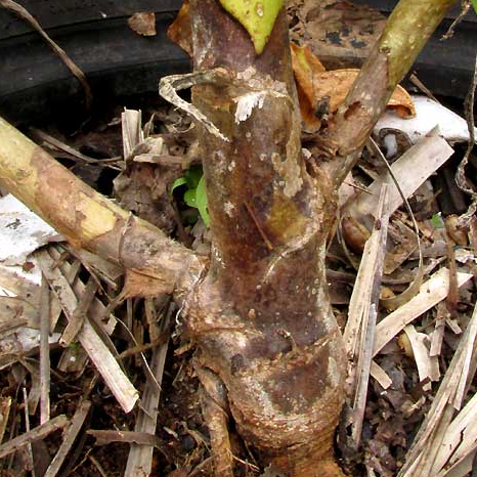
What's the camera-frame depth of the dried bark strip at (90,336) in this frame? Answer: 47.3 centimetres
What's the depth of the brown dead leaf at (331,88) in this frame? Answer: 51.2 centimetres
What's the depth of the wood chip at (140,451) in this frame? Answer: 45.5 centimetres
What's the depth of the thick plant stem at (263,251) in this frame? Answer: 41.1 centimetres
